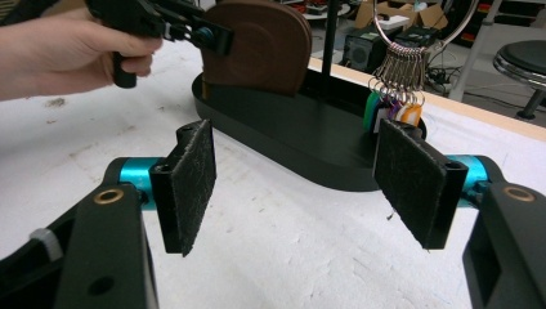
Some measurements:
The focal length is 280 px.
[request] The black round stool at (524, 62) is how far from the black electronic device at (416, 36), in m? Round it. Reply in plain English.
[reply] It's about 0.85 meters.
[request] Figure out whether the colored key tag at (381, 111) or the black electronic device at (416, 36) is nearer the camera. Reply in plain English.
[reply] The colored key tag is the nearer one.
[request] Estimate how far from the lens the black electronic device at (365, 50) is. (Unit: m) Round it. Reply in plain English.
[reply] It's about 1.50 meters away.
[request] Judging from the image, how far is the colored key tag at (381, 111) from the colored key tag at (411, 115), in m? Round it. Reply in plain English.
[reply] 0.03 meters
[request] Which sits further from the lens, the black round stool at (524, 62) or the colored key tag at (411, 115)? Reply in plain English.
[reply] The black round stool lies farther out.
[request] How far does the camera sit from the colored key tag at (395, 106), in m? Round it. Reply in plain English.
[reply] The depth is 0.27 meters.
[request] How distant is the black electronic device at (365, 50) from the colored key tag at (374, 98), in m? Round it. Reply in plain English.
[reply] Roughly 1.37 meters in a straight line.
